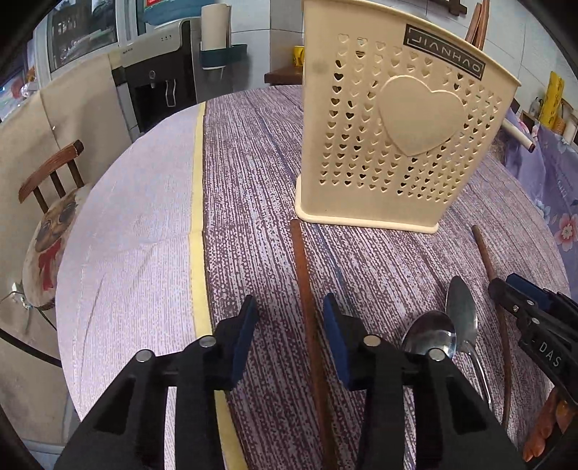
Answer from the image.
So how far away from us is the point at (197, 251) in this picture? Give it in millimetres. -> 150
How far into the scene is the point at (211, 338), counting from the camera? Give it in millimetres. -> 77
When you look at this picture and think about how far things are from the camera, which would you say is nearer, the point at (165, 335) or the point at (274, 205)? -> point at (165, 335)
